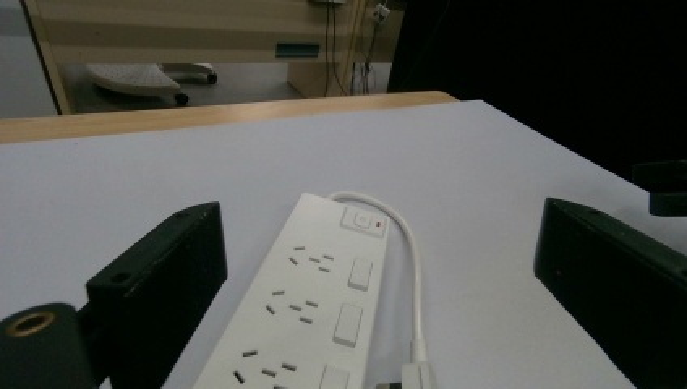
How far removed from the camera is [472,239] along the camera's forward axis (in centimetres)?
35.6

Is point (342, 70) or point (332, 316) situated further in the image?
point (342, 70)

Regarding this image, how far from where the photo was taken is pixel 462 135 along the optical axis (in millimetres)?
560

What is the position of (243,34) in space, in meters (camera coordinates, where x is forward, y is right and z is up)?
(1.472, -0.420, 0.672)

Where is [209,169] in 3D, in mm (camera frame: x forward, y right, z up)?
(369, -141, 27)

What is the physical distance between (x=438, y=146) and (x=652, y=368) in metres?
0.465

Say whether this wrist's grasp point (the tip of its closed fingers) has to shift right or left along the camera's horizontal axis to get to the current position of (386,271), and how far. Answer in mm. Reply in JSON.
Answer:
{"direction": "right", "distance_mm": 27}

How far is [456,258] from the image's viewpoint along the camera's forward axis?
0.328 metres

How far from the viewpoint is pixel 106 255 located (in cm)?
26.2

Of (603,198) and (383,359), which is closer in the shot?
(383,359)

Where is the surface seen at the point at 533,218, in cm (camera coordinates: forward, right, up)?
(40.7, 22.1, -2.7)

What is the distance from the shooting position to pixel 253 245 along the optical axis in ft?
0.969

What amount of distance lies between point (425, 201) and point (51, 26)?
1403mm

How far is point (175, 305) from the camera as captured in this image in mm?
74

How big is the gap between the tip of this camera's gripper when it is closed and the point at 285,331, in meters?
0.132

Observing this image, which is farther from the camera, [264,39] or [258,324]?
[264,39]

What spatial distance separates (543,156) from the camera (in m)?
0.552

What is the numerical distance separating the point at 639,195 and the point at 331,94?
159.5cm

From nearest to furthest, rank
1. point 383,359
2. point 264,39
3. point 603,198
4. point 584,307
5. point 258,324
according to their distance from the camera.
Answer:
1. point 584,307
2. point 258,324
3. point 383,359
4. point 603,198
5. point 264,39

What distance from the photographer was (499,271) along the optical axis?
0.324 m

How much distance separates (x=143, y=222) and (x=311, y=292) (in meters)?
0.163

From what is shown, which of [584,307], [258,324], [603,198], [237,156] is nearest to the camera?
[584,307]

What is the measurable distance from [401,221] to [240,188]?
0.163 metres

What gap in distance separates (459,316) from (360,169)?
0.206 metres

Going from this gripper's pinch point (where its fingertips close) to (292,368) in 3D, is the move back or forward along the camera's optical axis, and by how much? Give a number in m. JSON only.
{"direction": "forward", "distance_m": 0.082}

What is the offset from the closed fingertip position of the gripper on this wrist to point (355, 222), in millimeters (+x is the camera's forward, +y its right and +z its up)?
(189, 1, -17)

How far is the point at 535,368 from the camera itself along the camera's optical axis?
0.250 meters
